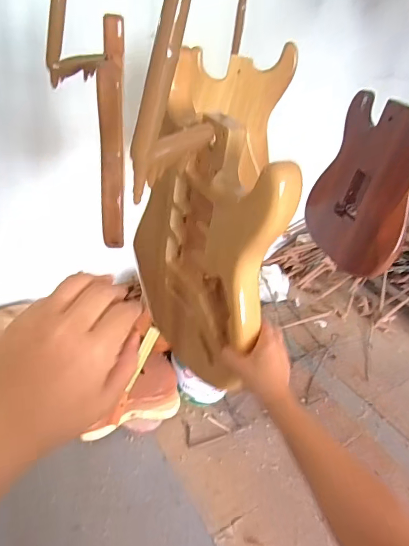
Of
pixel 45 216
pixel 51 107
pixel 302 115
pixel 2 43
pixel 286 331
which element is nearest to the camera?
pixel 2 43

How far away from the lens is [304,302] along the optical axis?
229.6 cm

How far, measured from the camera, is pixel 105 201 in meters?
0.801

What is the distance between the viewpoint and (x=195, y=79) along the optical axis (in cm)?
102.4

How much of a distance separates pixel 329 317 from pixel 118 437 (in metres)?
1.296

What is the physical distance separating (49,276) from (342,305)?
1.583 metres

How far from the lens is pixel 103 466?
1404 mm

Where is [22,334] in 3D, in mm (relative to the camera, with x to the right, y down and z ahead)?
(-104, 35, 228)

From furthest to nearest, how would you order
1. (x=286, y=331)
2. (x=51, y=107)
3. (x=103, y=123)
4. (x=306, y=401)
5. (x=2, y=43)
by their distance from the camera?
(x=286, y=331), (x=306, y=401), (x=51, y=107), (x=2, y=43), (x=103, y=123)

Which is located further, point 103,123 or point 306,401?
point 306,401

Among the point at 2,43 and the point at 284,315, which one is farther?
the point at 284,315

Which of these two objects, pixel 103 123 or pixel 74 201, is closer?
pixel 103 123

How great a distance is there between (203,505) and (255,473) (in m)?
0.215

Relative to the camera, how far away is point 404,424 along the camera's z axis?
166.2 centimetres

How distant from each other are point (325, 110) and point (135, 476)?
2100 millimetres

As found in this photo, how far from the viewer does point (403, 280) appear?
2.321 metres

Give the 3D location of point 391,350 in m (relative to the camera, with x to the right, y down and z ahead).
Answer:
(0.967, 0.403, 2.057)

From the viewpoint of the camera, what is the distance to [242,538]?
125.4 centimetres

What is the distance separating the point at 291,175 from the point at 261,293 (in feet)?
6.140

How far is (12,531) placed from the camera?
116.9 centimetres

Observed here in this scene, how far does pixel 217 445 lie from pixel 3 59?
1.477m

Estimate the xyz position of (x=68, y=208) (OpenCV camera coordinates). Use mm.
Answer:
(-515, -245, 1506)

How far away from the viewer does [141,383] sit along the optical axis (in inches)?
61.60
